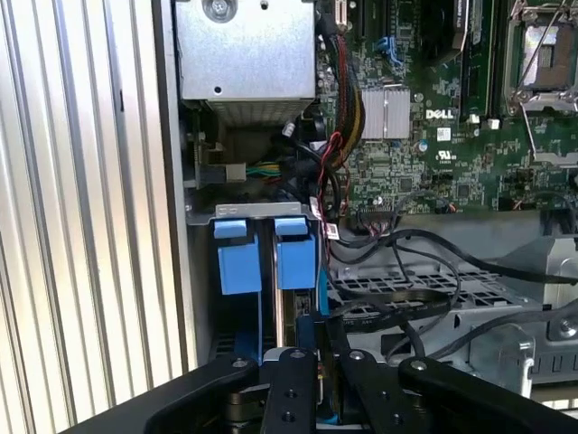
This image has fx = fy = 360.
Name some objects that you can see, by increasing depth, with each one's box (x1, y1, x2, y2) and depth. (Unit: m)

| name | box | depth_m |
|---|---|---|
| silver metal power supply | [176, 0, 315, 127] | 0.164 |
| black cable | [429, 299, 578, 359] | 0.250 |
| black cable | [272, 135, 341, 215] | 0.254 |
| black cable | [278, 181, 308, 203] | 0.275 |
| silver heatsink | [362, 87, 411, 140] | 0.313 |
| black cable | [335, 235, 379, 250] | 0.329 |
| cpu socket | [504, 2, 578, 115] | 0.330 |
| black cable | [390, 190, 450, 229] | 0.333 |
| green motherboard | [318, 0, 578, 212] | 0.335 |
| black cable | [330, 240, 382, 265] | 0.346 |

